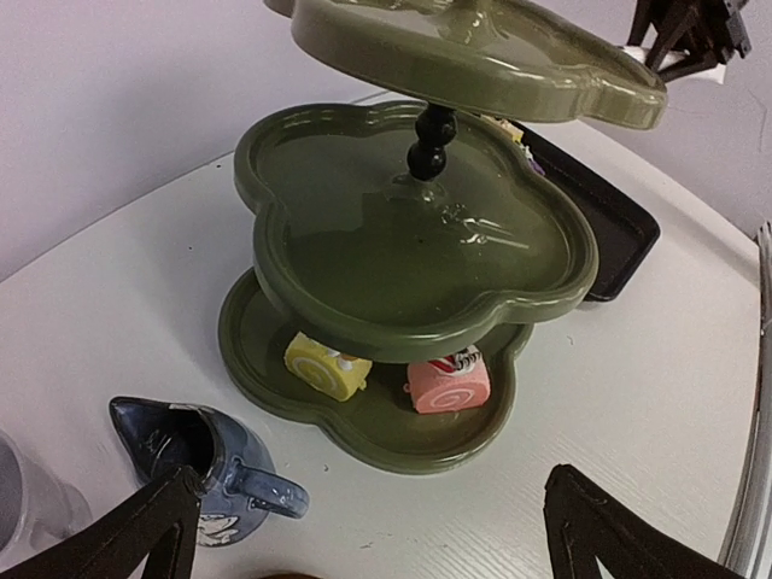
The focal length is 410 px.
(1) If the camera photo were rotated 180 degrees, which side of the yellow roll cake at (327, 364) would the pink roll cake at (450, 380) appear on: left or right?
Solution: Left
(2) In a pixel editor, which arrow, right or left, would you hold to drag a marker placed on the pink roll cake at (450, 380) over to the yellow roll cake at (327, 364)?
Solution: Left
